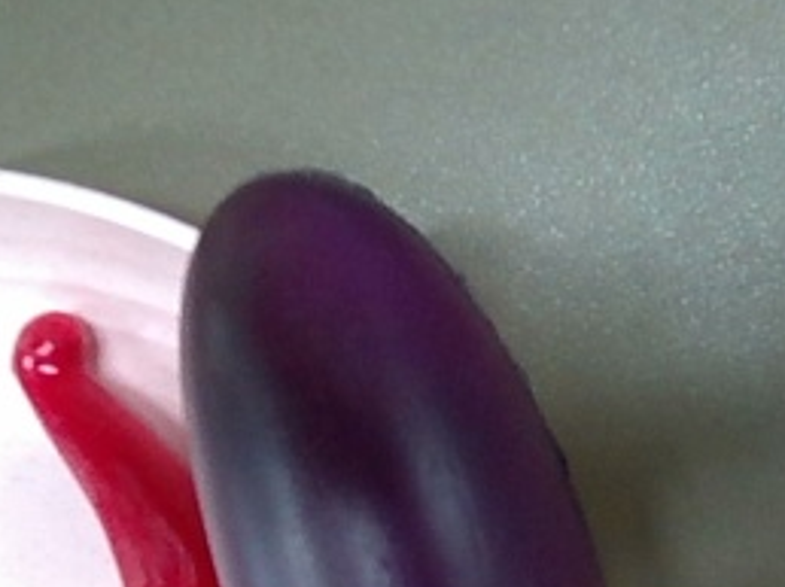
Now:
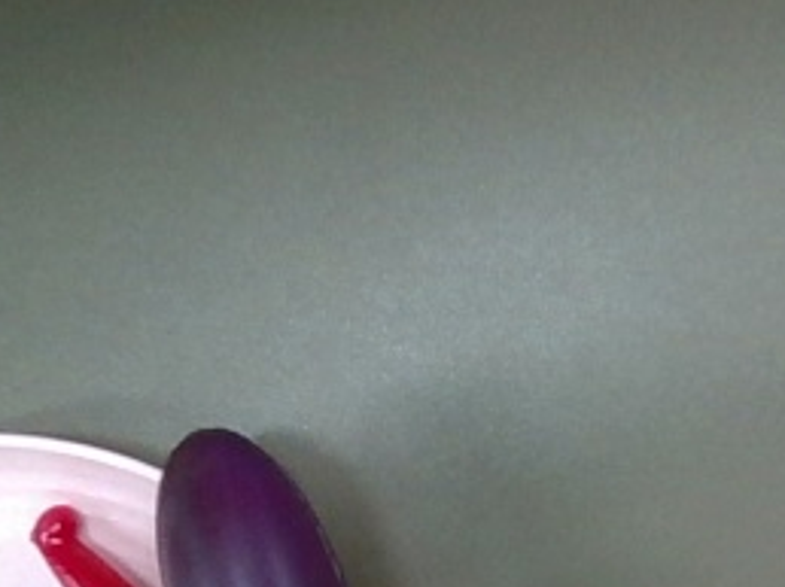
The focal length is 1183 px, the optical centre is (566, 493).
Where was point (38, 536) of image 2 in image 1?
[19, 361]
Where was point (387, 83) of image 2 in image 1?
out of view
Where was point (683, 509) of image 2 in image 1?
out of view
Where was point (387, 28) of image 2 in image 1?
out of view
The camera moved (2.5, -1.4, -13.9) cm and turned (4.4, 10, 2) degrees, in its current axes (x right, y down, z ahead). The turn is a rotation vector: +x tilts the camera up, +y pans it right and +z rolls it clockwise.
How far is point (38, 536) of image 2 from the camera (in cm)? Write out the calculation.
Match in image 1: (19, 361)
Lens distortion: small
Corrected for the turn = (19, 361) rotated by (-4.4, -10, -2) degrees = (-256, 468)
Parallax in x = -256 − 38 = -294 px
Pixels from centre = -256 − 566 = -822 px
Depth = (focal length × move right − pixels from centre × move ahead) / parallax = (1183 × 2.5 − (-822) × (-13.9)) / (-294) = (2957.5 − 11425.8) / (-294) = -8468.3 / (-294) = 28.8 cm
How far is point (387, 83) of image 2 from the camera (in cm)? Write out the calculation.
Match in image 1: out of view, so can't triangulate
Estimated depth ≈ 30.8 cm
